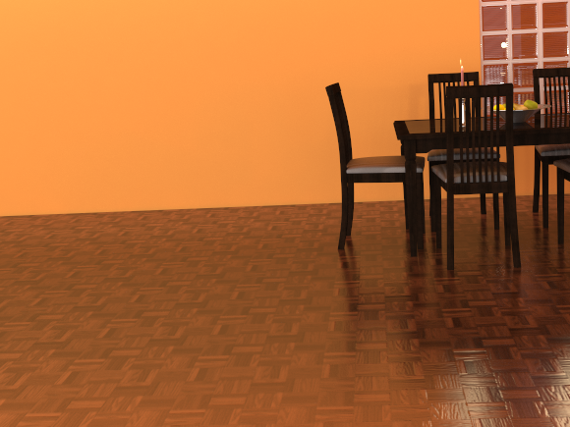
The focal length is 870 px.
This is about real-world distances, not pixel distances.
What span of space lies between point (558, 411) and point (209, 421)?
0.95m

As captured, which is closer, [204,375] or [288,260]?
[204,375]

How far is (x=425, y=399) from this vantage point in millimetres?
2502

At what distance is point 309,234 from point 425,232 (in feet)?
2.02

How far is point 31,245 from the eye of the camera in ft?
15.7

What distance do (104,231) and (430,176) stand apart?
1.89 metres

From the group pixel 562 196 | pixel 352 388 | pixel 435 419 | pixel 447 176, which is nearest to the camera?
pixel 435 419

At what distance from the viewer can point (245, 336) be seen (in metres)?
3.12

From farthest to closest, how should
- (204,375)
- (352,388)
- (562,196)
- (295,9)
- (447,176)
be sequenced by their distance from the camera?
(295,9) > (562,196) > (447,176) > (204,375) > (352,388)

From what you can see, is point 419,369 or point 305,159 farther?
point 305,159

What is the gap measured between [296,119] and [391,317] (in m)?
2.38

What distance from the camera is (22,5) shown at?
540 cm

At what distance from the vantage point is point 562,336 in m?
2.92

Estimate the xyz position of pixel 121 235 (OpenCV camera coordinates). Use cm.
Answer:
(-91, 12, 491)

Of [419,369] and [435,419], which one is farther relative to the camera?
[419,369]

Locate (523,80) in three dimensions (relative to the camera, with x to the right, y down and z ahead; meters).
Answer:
(1.45, -0.81, 5.21)

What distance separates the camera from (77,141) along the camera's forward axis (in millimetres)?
5540

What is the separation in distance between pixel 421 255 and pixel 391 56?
1.65m

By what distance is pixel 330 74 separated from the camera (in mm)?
5299

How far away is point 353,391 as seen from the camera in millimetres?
2591

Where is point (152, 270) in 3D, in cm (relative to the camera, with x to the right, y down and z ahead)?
(-61, 26, 410)

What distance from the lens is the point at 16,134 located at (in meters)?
5.57

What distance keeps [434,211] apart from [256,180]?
4.54 feet
